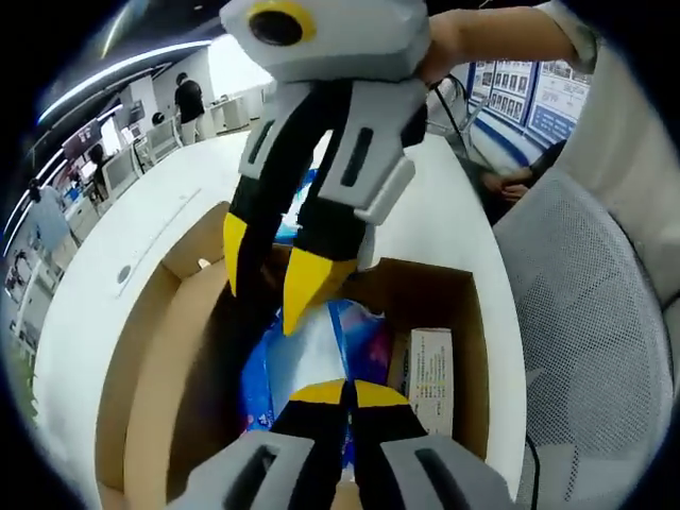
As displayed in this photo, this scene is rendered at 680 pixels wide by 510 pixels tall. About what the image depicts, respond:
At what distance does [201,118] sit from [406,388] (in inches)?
145.30

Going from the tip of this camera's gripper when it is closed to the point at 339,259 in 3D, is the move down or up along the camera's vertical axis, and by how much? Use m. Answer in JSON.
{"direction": "up", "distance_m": 0.057}

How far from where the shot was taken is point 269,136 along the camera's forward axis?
90 mm

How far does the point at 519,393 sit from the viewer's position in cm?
15.2

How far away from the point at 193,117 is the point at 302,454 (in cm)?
349.3

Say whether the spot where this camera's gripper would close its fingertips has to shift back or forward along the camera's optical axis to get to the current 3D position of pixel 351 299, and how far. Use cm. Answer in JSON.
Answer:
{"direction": "forward", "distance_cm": 3.9}

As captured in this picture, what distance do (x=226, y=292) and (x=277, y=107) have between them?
0.111 metres

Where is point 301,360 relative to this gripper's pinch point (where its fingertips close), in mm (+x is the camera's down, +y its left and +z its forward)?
(2, 28, 6)

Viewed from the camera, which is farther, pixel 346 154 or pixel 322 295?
pixel 322 295

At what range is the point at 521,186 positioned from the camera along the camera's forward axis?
1.992 ft

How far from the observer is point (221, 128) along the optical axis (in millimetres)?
3073

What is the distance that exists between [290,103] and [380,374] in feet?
0.540

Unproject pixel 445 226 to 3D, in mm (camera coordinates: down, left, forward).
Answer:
(-71, -135, 293)

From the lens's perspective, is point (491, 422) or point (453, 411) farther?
point (491, 422)

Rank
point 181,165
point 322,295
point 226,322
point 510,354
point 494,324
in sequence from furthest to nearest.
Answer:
point 181,165, point 494,324, point 510,354, point 226,322, point 322,295

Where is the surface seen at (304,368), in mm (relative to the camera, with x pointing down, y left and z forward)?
(56, 29, 128)

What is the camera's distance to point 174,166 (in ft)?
1.729

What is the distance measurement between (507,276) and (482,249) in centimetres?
5.2

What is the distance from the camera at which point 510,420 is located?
137mm

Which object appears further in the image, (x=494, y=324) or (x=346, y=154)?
(x=494, y=324)

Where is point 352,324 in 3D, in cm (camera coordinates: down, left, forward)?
(3.0, -0.1, 13.8)

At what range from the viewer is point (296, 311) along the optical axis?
0.100 m

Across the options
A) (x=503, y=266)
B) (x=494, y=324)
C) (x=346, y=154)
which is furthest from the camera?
(x=503, y=266)

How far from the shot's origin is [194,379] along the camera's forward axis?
91 millimetres

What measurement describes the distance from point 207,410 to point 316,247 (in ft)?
0.379

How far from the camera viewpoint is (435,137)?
57.7cm

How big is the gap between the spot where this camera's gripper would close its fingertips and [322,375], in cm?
1.7
